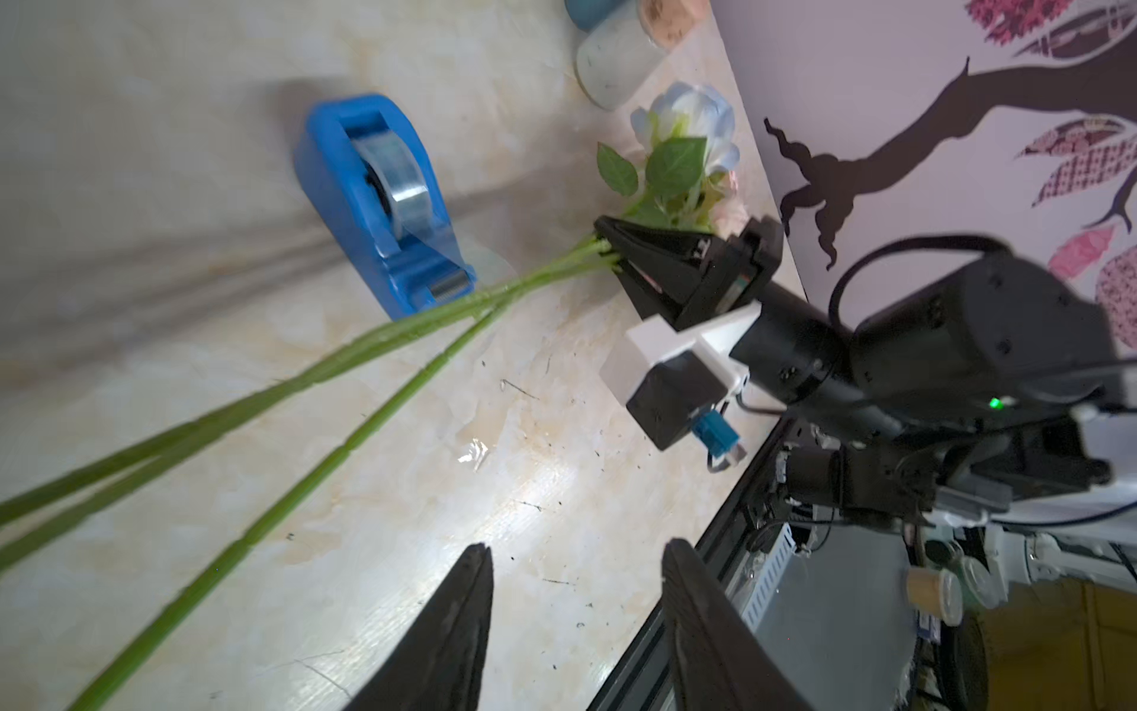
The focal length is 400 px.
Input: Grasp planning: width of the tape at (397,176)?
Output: 2.4 cm
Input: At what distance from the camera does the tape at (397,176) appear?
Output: 20.2 cm
